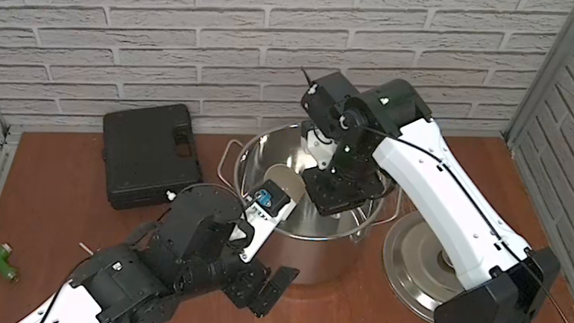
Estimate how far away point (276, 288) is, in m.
0.623
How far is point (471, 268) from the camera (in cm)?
54.1
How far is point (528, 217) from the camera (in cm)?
109.7
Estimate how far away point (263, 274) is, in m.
0.612
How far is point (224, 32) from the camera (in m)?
1.072
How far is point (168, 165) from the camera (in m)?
1.092
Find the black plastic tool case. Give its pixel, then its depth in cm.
(139, 144), 114.9 cm
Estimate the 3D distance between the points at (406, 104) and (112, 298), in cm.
37.4
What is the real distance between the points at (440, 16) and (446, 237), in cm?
63.6
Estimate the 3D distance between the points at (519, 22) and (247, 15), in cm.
53.2
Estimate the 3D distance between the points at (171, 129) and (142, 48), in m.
0.176
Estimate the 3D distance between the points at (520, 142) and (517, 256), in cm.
83.9
